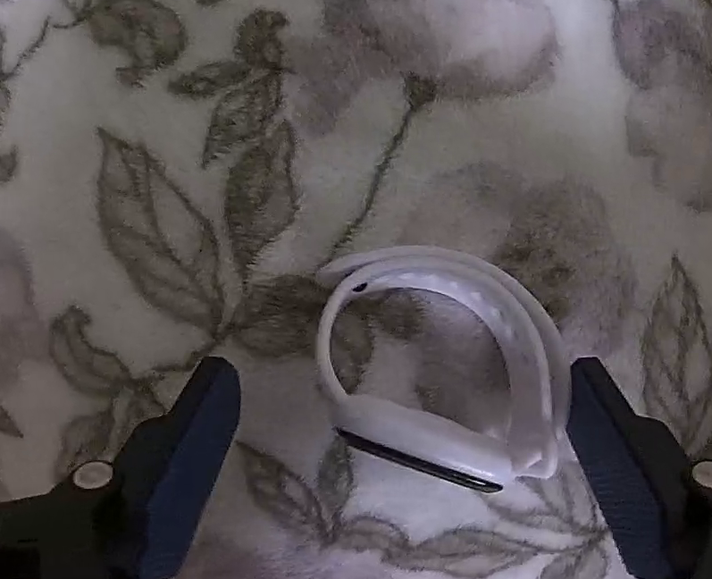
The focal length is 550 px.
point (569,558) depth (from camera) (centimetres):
13.2
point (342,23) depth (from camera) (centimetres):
13.3
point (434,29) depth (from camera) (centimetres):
13.2
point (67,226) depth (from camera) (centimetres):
13.3
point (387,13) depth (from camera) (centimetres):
13.2
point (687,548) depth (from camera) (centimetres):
6.2
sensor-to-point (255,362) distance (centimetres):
13.3
